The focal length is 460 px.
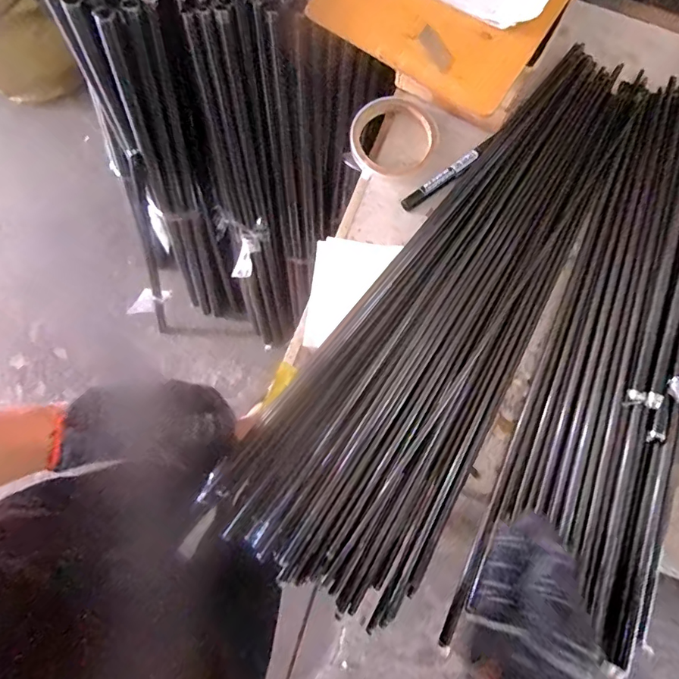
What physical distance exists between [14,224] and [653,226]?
1620 millimetres

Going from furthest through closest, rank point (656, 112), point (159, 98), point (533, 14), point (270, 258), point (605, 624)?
point (270, 258) → point (159, 98) → point (656, 112) → point (605, 624) → point (533, 14)

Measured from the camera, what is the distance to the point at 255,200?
2.886 feet

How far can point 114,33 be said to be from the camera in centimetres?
56.0

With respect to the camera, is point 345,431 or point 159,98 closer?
point 345,431

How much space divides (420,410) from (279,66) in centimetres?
56.6

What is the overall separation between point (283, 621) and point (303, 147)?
3.676 ft

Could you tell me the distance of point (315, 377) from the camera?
0.45 meters

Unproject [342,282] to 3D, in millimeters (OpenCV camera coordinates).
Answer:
(7, -60, 456)

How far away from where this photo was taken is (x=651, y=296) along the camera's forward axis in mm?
418

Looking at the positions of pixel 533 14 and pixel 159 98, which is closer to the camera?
pixel 533 14

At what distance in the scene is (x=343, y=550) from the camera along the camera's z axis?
427mm

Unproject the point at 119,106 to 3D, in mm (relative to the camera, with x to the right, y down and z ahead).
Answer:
(-333, -360, 689)

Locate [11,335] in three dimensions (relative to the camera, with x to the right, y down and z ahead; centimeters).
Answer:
(-88.0, -2.5, 134.3)

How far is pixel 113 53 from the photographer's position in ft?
1.96

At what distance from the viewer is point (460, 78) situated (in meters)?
0.36

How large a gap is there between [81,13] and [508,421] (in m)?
0.69

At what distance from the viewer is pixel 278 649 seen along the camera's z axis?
1242 millimetres

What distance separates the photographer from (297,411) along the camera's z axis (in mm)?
451

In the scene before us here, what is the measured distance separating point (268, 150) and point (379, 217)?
42.5cm

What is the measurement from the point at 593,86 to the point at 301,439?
1.615 feet

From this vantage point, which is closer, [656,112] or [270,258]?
[656,112]

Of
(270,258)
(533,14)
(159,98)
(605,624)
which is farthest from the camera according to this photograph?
(270,258)
